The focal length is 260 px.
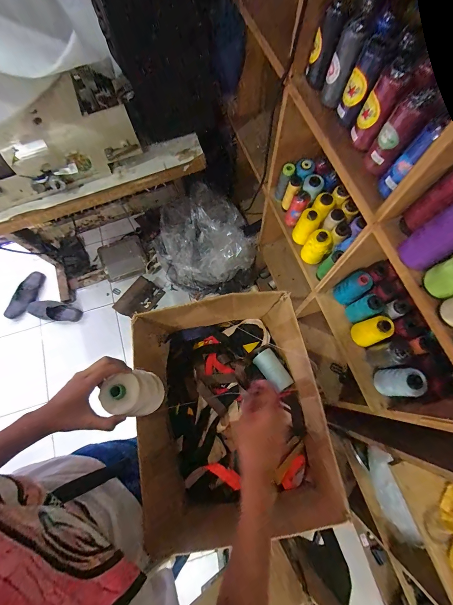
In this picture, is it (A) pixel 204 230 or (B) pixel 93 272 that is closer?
(A) pixel 204 230

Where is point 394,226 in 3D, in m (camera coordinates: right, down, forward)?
(0.271, -0.123, 0.424)

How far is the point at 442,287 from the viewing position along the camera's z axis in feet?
1.133

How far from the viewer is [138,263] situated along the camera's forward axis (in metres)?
1.483

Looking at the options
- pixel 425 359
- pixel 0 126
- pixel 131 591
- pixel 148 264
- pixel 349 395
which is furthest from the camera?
pixel 148 264

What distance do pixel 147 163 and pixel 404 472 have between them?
105.9cm

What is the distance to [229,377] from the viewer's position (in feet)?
2.309

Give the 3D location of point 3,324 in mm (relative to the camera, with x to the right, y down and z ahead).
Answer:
(-1206, 118, 1415)

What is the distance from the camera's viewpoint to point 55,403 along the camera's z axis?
404 millimetres

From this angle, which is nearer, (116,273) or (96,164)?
(96,164)

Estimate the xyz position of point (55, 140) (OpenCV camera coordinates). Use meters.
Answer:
(-0.455, -0.430, 0.695)

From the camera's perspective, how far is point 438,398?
1.828 ft

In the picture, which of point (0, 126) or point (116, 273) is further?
point (116, 273)

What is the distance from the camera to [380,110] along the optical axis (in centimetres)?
37.9

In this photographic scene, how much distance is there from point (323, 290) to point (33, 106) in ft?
2.890

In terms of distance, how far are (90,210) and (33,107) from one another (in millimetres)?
712

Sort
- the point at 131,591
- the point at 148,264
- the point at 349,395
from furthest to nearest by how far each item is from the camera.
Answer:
the point at 148,264
the point at 349,395
the point at 131,591

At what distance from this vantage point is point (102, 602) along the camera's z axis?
0.669 ft

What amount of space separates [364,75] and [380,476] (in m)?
0.993

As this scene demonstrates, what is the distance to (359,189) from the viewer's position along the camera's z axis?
0.449 metres

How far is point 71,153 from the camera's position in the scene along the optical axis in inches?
27.42

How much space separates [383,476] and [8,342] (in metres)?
1.802

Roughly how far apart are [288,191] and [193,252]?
0.539 m
